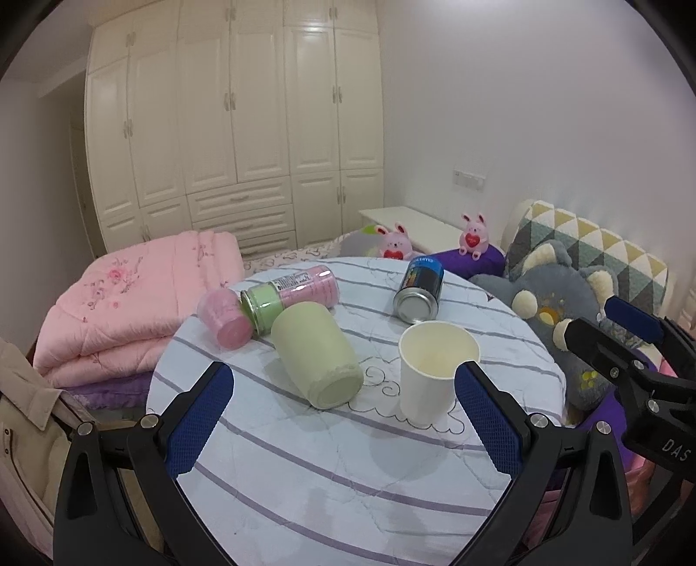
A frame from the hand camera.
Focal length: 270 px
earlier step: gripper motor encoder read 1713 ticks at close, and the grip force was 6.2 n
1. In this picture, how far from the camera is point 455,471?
0.6ft
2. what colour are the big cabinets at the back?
white or cream
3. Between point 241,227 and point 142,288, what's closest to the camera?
point 142,288
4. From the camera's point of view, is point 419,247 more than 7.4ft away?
no
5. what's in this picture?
a round table in a bedroom with a few cups, a can and a plastic container on it, seen between the black jaws of a gripper.
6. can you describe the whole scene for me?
it's a bedroom with a round table in front, covered by a striped cloth and holding some cups, a can and a clear container. behind it there's a tall set of cabinets and some folded bedding, with plush toys and a patterned cushion off to the right. black gripper parts with dark blue pads reach in from the sides.
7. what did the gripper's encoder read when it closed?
1713 ticks
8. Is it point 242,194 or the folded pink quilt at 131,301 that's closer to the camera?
the folded pink quilt at 131,301
